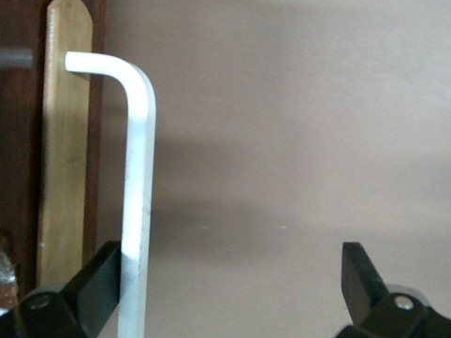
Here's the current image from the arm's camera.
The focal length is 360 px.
How far off is the dark box seen at (13, 87) from the hand's fingertips? Measure in centimeters. Distance from the claw tips to the dark box seen at (13, 87) is estimated at 11.3cm.
how much left or right till im lined up with the handle bar seen at (138, 179)
Measure in centimeters. The arm's lateral step to align the jaws with the handle bar seen at (138, 179) is 3.4cm to the left.
Up or down from the gripper's aim in the wrist cam: how far to the handle bar seen at (138, 179)? Measure in centimeters. In the gripper frame, the vertical correction needed to align with the handle bar seen at (138, 179) is 4.6cm up.
The handle bar seen at (138, 179) is how far from the camera? Measure in centimeters. The photo places the handle bar seen at (138, 179) at a depth of 13.4cm.
